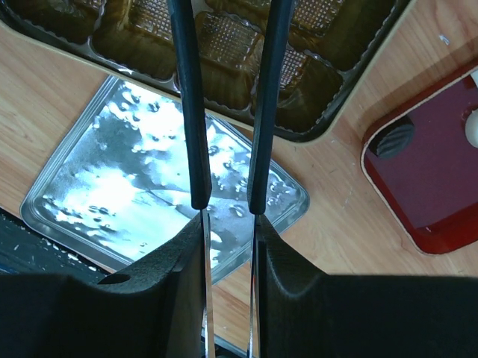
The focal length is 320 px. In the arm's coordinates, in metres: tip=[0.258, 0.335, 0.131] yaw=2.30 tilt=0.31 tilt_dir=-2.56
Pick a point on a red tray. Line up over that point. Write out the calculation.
Red tray: pixel (441, 184)
Going straight down, the gripper lands at: (230, 128)
Gap right in the picture ≈ 0.184 m
Gap up in the picture ≈ -0.057 m
Picture right, in the arm's axes = (cos(yaw), sin(yaw)) = (cos(2.30), sin(2.30)) = (-0.666, 0.746)
Picture up, in the arm's axes = (-sin(yaw), cos(yaw)) = (-0.746, -0.666)
Move = gap right · picture right + gap up · picture up = 0.184 · (-0.666, 0.746) + (-0.057) · (-0.746, -0.666) = (-0.080, 0.175) m
New position = tip + move = (0.258, 0.335) + (-0.080, 0.175) = (0.178, 0.510) m
Distance to move = √((-0.080)² + 0.175²) = 0.192 m
Lined up to begin with (within 0.02 m)? 0.192 ≥ 0.02, so no
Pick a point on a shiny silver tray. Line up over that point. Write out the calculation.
Shiny silver tray: pixel (107, 201)
Going straight down, the gripper lands at: (230, 128)
Gap right in the picture ≈ -0.106 m
Gap up in the picture ≈ -0.066 m
Picture right, in the arm's axes = (cos(yaw), sin(yaw)) = (cos(2.30), sin(2.30)) = (-0.666, 0.746)
Picture up, in the arm's axes = (-sin(yaw), cos(yaw)) = (-0.746, -0.666)
Move = gap right · picture right + gap up · picture up = -0.106 · (-0.666, 0.746) + (-0.066) · (-0.746, -0.666) = (0.120, -0.035) m
New position = tip + move = (0.258, 0.335) + (0.120, -0.035) = (0.378, 0.300) m
Distance to move = √(0.120² + (-0.035)²) = 0.125 m
Lined up to begin with (within 0.02 m)? 0.125 ≥ 0.02, so no
